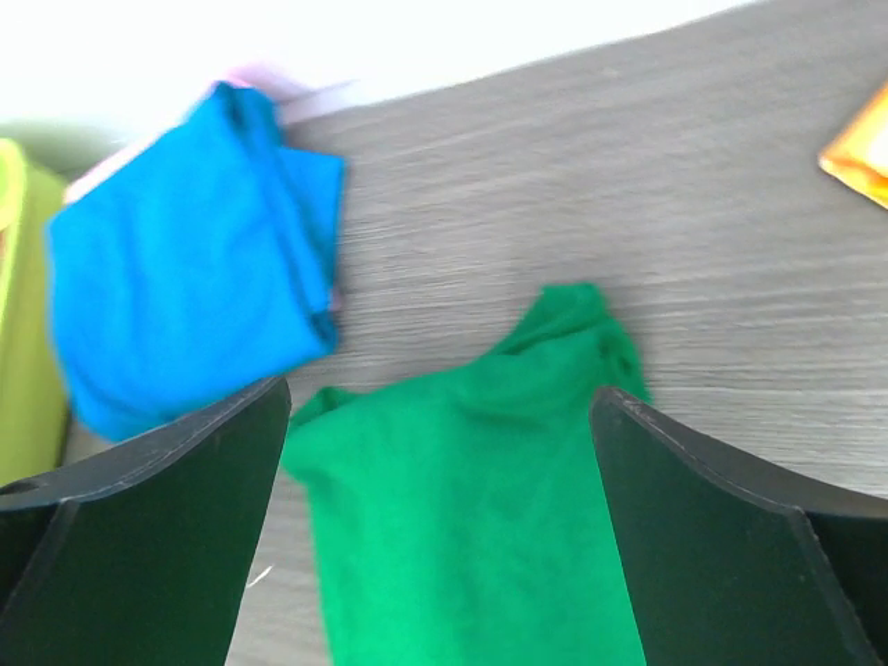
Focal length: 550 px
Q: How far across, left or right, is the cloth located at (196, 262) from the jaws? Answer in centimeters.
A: left by 16.4
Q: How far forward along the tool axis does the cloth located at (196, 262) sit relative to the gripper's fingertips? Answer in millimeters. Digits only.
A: 183
